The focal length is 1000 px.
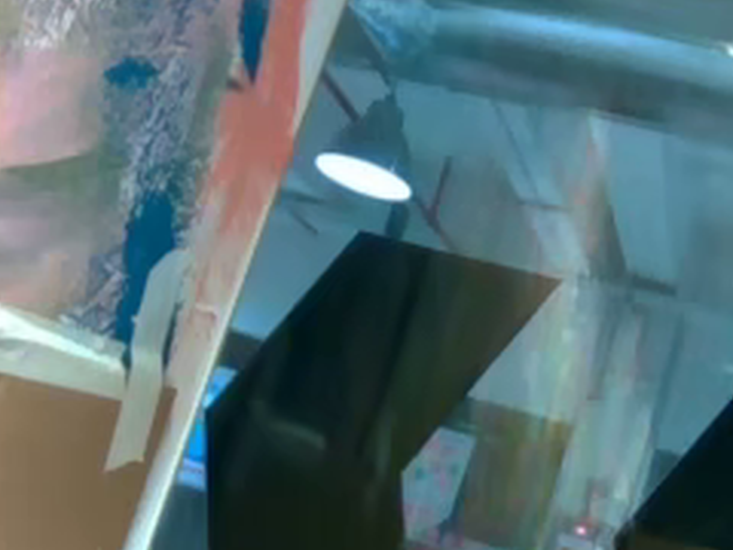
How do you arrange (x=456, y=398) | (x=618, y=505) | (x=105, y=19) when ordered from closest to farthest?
1. (x=105, y=19)
2. (x=618, y=505)
3. (x=456, y=398)

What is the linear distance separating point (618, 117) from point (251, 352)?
42.8 cm

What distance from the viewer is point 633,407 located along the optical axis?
872mm

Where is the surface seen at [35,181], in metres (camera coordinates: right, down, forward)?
(-0.225, -0.063, 0.753)

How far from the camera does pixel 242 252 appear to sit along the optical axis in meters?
1.02

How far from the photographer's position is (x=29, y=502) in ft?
2.64

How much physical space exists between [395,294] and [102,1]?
1.202 ft

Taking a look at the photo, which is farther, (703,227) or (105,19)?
(703,227)

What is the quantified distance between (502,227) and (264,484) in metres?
0.34

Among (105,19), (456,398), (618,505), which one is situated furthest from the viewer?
(456,398)

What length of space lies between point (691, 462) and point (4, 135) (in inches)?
23.36

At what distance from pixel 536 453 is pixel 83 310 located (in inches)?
15.70

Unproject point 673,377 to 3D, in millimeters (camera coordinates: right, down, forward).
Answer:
(279, 92, 868)

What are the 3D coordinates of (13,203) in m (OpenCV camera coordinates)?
(-0.236, -0.047, 0.739)

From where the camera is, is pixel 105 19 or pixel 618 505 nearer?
pixel 105 19

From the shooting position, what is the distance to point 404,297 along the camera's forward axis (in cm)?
97.9

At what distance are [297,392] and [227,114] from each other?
10.48 inches

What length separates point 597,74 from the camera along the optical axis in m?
0.98

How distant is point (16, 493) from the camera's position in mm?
794

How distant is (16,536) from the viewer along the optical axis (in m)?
0.80

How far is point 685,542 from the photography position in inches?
32.26

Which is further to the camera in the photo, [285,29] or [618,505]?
[285,29]

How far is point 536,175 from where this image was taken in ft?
3.19
